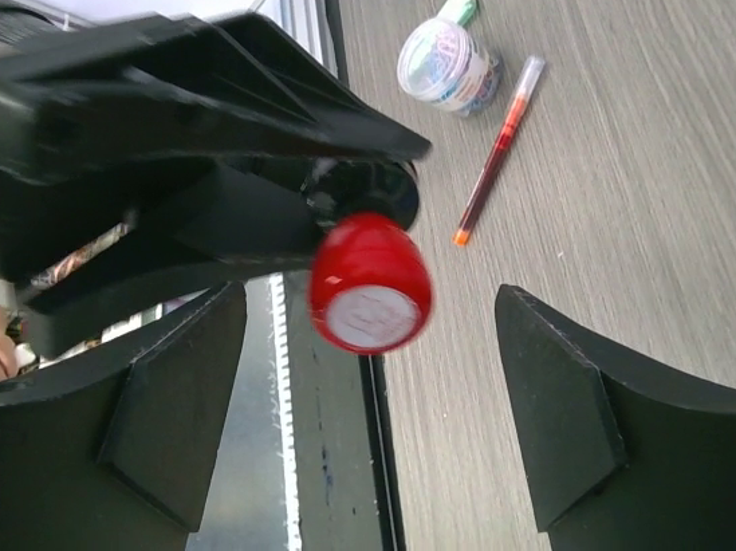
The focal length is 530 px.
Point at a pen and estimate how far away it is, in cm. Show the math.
Position in the image: (494, 154)
Edges: (460, 246), (538, 58)
Size in pixels = sqrt((538 - 460)**2 + (246 - 58)**2) = 204 px
Real size ~ 14.3 cm
Distance = focal length * real size / size in pixels = 530 * 14.3 / 204 = 37.2 cm
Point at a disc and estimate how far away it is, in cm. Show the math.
Position in the image: (448, 65)
Edges: (407, 37), (488, 103)
Size in pixels = sqrt((488 - 407)**2 + (103 - 37)**2) = 104 px
Real size ~ 7.9 cm
Distance = focal length * real size / size in pixels = 530 * 7.9 / 104 = 40.3 cm
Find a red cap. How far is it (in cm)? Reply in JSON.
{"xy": [370, 283], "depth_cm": 13.5}
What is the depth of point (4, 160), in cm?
11.4
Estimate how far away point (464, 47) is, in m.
0.36
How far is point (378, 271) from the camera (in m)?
0.14
